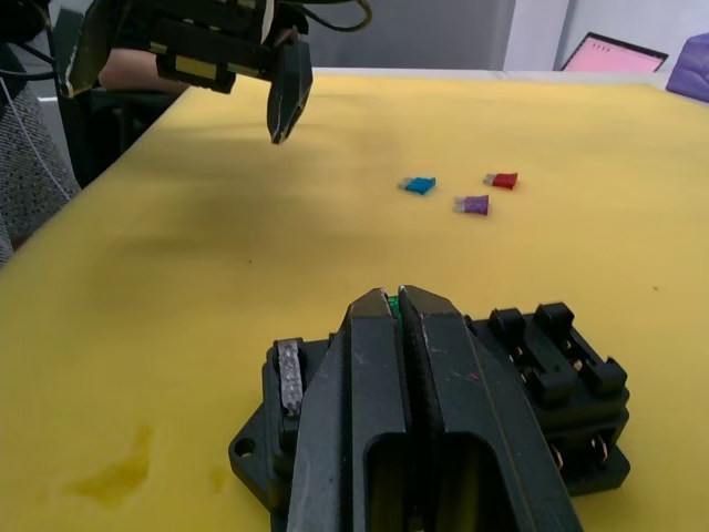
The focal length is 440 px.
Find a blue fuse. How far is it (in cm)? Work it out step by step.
Position in the image: (419, 185)
Endpoints: (400, 186), (433, 186)
Apparent size = 433 - 400 = 33 px
Real size ~ 1.9 cm
Distance from the camera = focal length * real size / apparent size = 440 * 1.9 / 33 = 25.3 cm
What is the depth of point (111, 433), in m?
0.122
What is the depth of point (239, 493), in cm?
11.0
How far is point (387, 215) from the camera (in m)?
0.229
